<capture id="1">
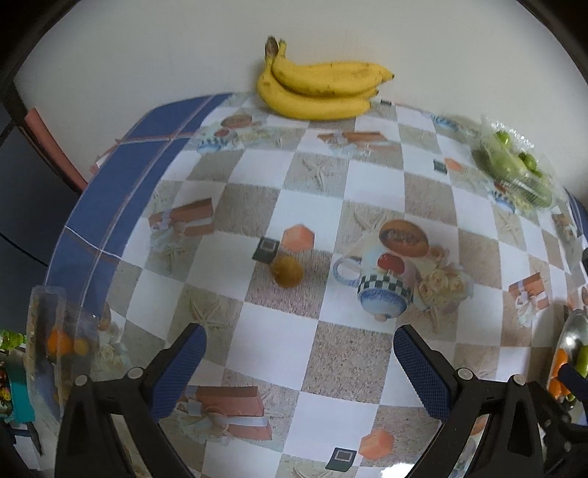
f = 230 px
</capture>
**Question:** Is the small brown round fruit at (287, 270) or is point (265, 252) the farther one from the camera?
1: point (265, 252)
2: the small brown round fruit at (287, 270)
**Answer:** 1

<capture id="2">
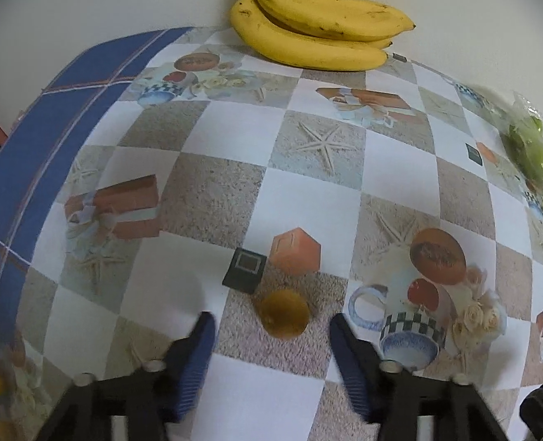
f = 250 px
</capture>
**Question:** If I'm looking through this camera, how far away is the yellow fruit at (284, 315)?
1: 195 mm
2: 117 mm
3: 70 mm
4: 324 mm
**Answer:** 2

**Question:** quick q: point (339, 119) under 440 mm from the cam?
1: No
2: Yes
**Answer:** 2

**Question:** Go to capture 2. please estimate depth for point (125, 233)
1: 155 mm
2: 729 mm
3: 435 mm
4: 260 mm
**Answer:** 1

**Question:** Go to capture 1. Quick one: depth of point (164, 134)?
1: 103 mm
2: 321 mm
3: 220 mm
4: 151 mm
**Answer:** 2

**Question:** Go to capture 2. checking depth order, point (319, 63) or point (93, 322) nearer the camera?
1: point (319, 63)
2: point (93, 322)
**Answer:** 2

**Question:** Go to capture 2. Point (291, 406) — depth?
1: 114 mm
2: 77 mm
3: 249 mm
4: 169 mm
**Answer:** 1

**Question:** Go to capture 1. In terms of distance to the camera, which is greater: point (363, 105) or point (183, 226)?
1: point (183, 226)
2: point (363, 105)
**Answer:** 2

